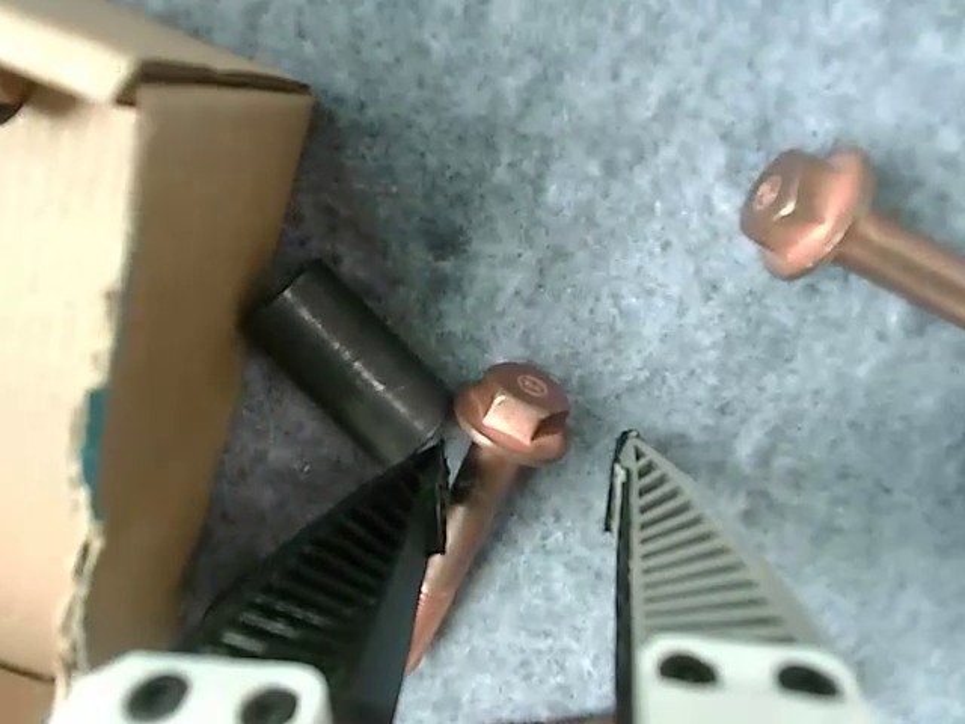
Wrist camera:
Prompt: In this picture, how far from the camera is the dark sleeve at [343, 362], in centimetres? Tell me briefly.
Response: The distance between the lens and the dark sleeve at [343, 362] is 11.2 cm.

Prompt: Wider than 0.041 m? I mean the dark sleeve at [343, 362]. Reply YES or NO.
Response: NO

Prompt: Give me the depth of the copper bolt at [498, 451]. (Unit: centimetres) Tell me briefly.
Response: Measured from the camera, the copper bolt at [498, 451] is 11.5 cm away.

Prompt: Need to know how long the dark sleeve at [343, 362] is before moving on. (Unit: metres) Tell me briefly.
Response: The physical length of the dark sleeve at [343, 362] comes to roughly 0.034 m.

